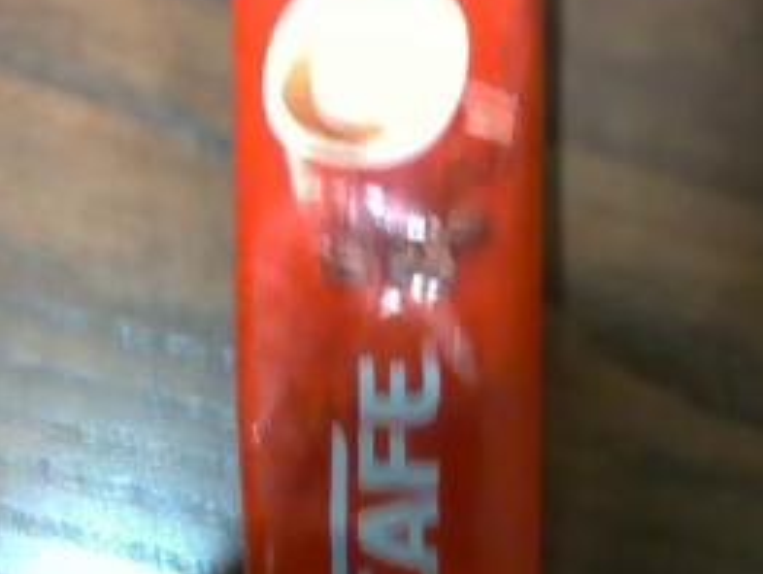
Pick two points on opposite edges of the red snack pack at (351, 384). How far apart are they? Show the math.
Real size ≈ 2.8 cm
Opposite edges: (240, 384), (540, 384)
Apparent size = 540 - 240 = 300 px
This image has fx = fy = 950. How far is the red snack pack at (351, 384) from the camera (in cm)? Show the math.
Depth = focal length * real size / apparent size = 950 * 2.8 / 300 = 8.9 cm
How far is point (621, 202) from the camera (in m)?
0.095
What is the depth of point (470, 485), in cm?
8.5
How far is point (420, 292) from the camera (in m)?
0.083
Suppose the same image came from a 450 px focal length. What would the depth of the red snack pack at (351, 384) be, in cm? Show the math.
Depth = focal length * real size / apparent size = 450 * 2.8 / 300 = 4.2 cm
